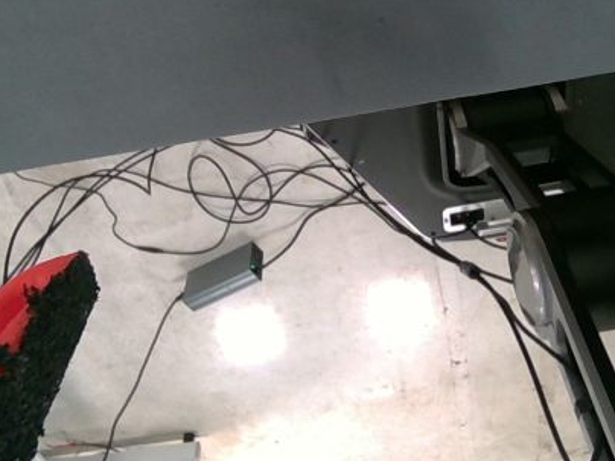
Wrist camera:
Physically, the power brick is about 0.8 ft in length.
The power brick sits 5.0 ft from the camera.
